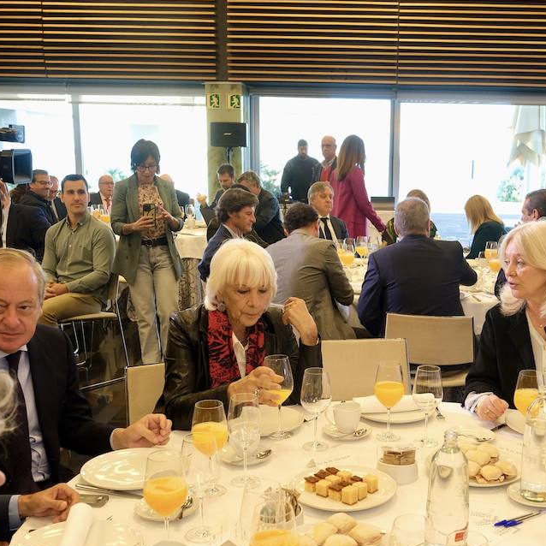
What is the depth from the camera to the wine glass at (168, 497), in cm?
170.4
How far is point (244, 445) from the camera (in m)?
2.033
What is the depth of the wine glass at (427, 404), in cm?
236.7
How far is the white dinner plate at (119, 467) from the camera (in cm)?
208.2
